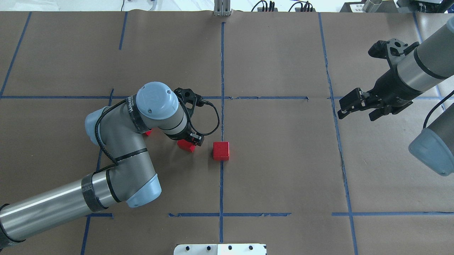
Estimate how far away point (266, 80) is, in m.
0.926
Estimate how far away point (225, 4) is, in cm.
97.1
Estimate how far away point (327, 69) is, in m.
0.940
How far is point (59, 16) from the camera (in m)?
1.026
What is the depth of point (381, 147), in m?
0.835
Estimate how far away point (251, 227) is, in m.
0.745
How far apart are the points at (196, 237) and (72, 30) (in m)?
0.931
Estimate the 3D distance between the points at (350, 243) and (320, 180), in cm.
19.5
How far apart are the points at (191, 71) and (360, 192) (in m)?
0.715
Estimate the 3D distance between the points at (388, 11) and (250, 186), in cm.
95.7
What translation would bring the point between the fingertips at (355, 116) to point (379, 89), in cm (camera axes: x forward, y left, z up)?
-11.6, 1.0, 5.2
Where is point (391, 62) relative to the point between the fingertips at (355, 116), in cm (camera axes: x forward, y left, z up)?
-14.5, 0.4, 10.0
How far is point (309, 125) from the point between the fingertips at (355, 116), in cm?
23.5
